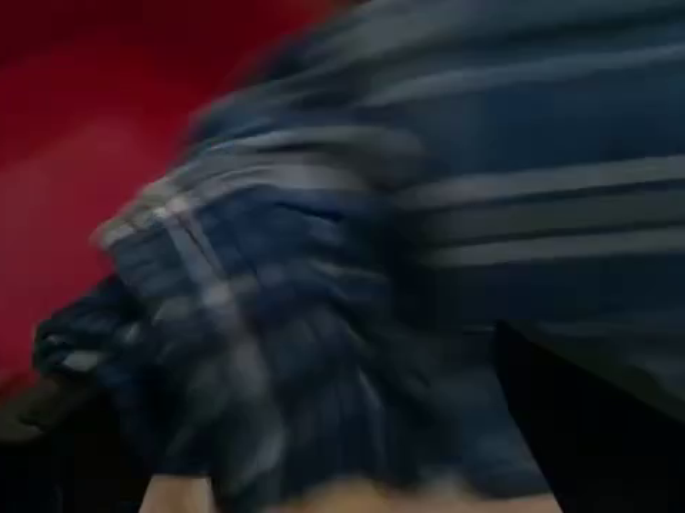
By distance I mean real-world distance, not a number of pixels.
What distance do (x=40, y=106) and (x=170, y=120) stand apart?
16.6 cm

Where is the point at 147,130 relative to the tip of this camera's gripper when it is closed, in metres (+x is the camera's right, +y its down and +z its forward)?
(-0.275, -0.197, 0.517)

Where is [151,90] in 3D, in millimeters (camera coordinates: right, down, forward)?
(-285, -248, 668)

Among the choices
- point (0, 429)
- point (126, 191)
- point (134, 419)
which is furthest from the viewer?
point (126, 191)

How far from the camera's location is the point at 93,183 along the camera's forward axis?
0.55 m

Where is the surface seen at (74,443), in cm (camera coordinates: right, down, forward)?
(-3.6, 2.5, 5.9)

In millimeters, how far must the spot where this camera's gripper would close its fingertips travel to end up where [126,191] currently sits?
537

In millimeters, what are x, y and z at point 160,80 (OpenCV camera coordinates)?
(-279, -270, 686)

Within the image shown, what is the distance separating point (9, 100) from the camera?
0.55 meters

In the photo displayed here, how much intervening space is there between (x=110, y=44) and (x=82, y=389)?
0.77m

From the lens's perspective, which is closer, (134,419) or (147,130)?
(134,419)

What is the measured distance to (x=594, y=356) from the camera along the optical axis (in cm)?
8.7

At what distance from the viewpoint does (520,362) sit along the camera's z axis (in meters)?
0.10

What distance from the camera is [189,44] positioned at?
2.289 feet

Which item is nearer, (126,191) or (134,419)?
(134,419)

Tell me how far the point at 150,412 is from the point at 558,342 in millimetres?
80

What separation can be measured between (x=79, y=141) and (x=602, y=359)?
639mm

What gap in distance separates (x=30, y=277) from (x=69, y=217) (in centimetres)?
8.6

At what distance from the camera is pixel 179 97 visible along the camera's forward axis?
0.69 metres

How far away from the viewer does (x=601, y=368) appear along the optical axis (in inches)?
3.22

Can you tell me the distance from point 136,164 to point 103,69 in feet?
0.59

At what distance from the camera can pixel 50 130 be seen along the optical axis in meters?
0.56

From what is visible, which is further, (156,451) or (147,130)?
(147,130)

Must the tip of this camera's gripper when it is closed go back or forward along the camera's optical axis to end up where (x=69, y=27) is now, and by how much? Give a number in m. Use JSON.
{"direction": "forward", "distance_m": 0.508}

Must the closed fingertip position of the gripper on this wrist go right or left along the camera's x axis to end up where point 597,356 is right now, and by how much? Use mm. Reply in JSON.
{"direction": "right", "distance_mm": 45}

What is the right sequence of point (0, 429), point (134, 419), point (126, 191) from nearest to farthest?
point (0, 429) < point (134, 419) < point (126, 191)

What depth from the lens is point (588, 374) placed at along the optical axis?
80mm
